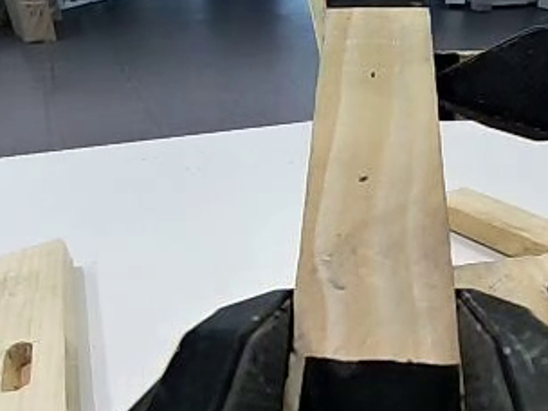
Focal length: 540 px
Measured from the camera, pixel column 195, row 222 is 409 mm away.
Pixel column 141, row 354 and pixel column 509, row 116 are 220 mm apart.
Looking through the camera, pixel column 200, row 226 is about 403 mm away.
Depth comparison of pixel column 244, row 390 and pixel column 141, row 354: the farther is pixel column 141, row 354.
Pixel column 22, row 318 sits 282 mm from the camera.
